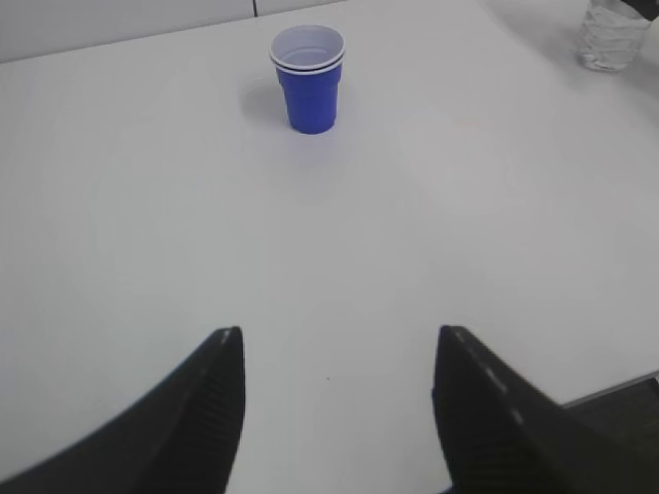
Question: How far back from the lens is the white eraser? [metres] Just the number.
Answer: No white eraser visible.

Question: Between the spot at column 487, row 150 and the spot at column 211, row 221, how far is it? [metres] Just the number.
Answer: 0.275

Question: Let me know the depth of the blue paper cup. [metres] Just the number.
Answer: 0.467

